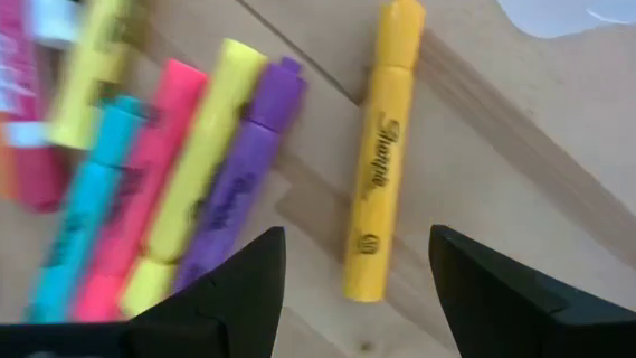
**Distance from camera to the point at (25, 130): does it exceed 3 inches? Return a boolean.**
true

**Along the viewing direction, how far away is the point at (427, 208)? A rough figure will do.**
6 inches or so.

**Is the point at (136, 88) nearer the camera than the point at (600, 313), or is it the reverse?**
The point at (600, 313), by the look of it.

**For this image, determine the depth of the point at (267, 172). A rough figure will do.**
Close to 6 inches.

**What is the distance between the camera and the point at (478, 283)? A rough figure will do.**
The depth is 3 inches.

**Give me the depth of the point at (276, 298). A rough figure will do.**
It's roughly 4 inches from the lens.

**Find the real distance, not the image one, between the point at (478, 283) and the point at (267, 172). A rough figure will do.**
Best guess: 4 inches.

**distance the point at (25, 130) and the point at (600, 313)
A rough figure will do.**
It's about 8 inches.

